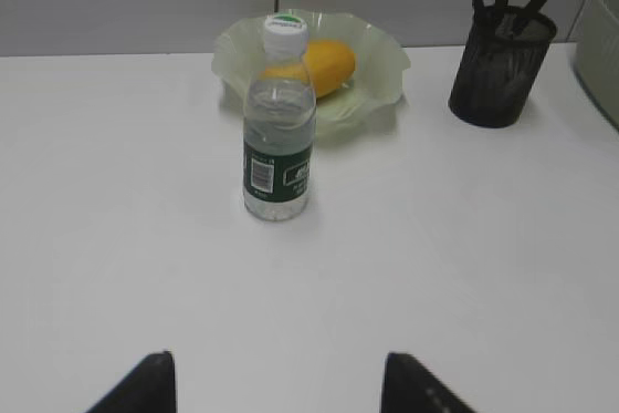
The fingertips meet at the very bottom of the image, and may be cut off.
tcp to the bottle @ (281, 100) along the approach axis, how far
0.308 meters.
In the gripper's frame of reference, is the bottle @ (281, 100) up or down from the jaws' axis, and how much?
Up 0.034 meters.
